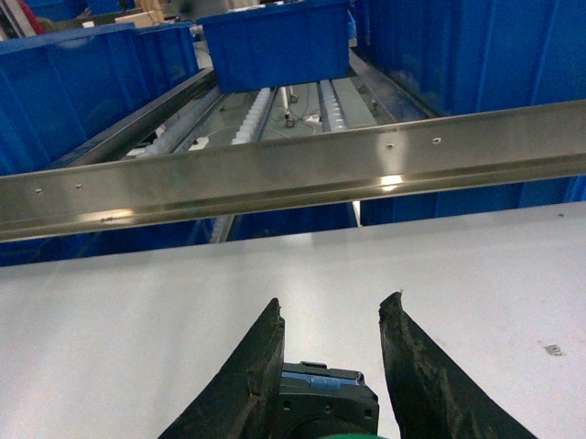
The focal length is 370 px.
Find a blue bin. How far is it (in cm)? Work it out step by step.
Position in the image: (299, 57)
Opposite edges: (211, 55), (347, 35)
Span in pixels = √((347 − 211)² + (55 − 35)²) = 137 px
Actual span ≈ 31.9 cm
Distance from the camera = focal length × actual span ÷ span in pixels = 370 × 31.9 ÷ 137 = 86.2 cm
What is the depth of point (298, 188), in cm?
48.2
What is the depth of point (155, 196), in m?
0.49
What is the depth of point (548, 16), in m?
0.39
